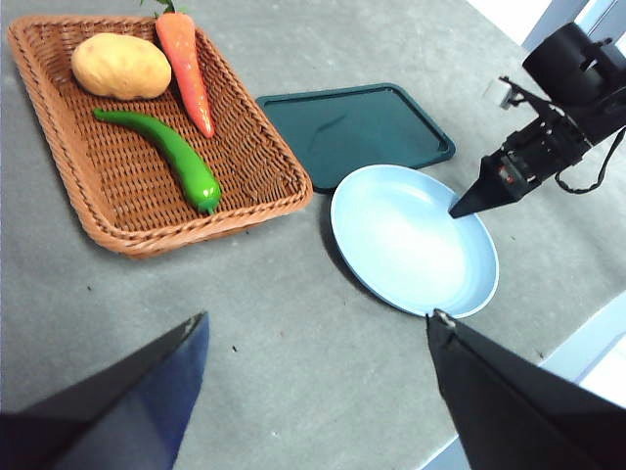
Q: What is the distance between the camera and pixel (x=22, y=304)? Measure in cm.
A: 32.9 centimetres
Q: how far pixel (x=2, y=387) from pixel (x=335, y=300)
Measure in cm.
A: 26.2 centimetres
Q: Is pixel (x=335, y=300) farther from the camera than pixel (x=143, y=360), or is it the other way around?
A: pixel (x=335, y=300)
Q: Please compute the straight-line distance between pixel (x=22, y=304) and pixel (x=51, y=31). Measure in cm.
A: 27.7 centimetres
Q: What distance separates pixel (x=2, y=387) from the camera? Measure in cm.
A: 29.3 centimetres
Q: Compute the norm of the vector from pixel (x=81, y=186) to pixel (x=288, y=270). Measure in cm.
A: 18.8 centimetres
Q: How far off is pixel (x=81, y=186) from whoever took this picture? Measure in cm.
A: 33.1 centimetres
Q: how far away is pixel (x=51, y=31) from the camera in this shot
Measure in cm.
A: 43.8 centimetres
